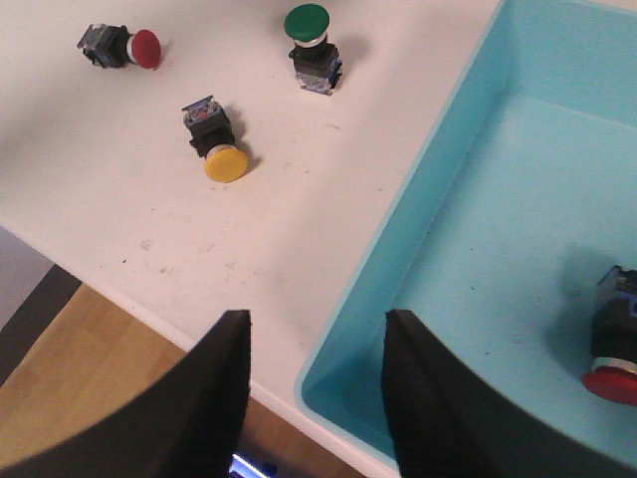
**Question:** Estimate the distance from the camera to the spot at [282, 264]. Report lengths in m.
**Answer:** 0.400

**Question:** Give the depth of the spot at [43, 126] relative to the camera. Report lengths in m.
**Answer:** 0.498

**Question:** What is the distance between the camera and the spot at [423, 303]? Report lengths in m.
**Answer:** 0.358

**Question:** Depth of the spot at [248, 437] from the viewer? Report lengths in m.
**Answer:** 1.073

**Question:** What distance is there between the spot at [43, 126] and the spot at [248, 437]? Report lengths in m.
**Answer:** 0.811

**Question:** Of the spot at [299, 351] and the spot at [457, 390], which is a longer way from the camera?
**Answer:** spot at [299, 351]

